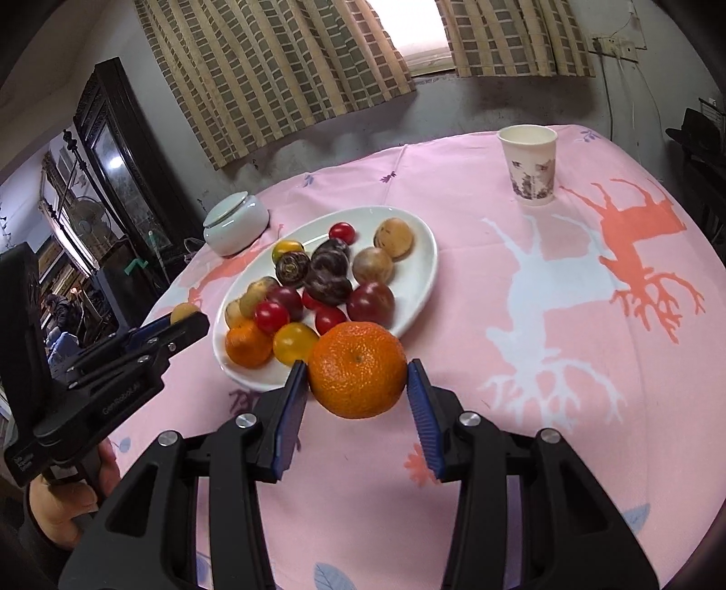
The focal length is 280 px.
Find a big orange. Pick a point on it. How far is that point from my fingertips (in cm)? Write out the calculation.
Where the fingertips would meet: pixel (362, 373), depth ~ 12.9 cm
Big orange: pixel (356, 363), depth ~ 11.3 cm
Forward = object depth - fingertip depth = 11.3 - 12.9 = -1.6 cm
Right of the fingertips ~ -0.2 cm
Down from the fingertips ~ -0.9 cm
Distance = sqrt(forward**2 + right**2 + down**2) = sqrt((-1.6)**2 + (-0.2)**2 + (-0.9)**2) = 1.8 cm
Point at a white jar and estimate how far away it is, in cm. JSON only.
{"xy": [238, 220], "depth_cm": 46.2}
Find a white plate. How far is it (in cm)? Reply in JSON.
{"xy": [414, 275], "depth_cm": 26.1}
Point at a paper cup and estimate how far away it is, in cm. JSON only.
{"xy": [530, 146], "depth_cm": 21.4}
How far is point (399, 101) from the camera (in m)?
0.800
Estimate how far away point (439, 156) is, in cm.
43.2
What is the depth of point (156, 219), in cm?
119.1
